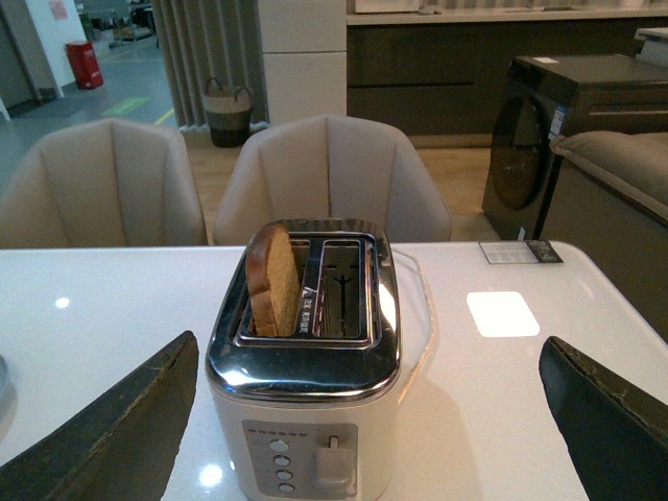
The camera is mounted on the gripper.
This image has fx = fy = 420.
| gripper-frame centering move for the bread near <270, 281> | left 6.0 centimeters and down 11.9 centimeters |
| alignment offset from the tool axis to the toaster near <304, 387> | left 2.9 centimeters and down 14.9 centimeters |
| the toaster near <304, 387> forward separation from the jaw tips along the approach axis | 12.3 centimeters |
